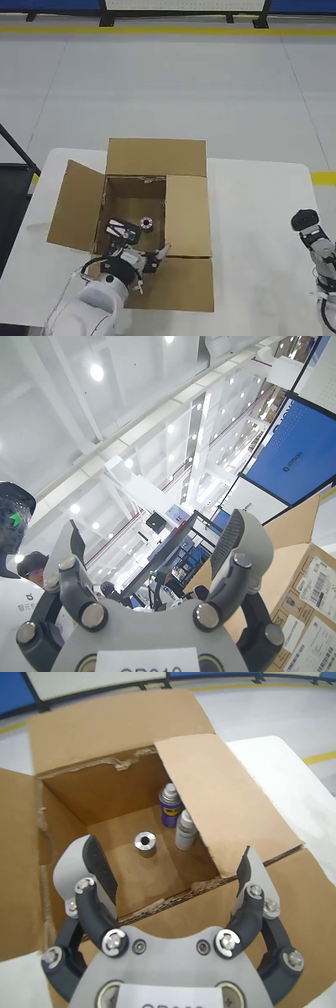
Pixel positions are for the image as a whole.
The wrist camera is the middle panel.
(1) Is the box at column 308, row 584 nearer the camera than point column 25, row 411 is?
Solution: yes
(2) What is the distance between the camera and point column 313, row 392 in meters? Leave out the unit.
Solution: 1.588
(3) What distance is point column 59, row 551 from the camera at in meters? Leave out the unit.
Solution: 0.085
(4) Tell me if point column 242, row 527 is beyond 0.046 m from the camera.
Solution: yes
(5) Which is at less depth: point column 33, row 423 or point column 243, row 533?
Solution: point column 243, row 533
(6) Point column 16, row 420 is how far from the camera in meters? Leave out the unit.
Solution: 2.478
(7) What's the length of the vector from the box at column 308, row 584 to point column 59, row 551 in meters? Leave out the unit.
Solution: 0.361
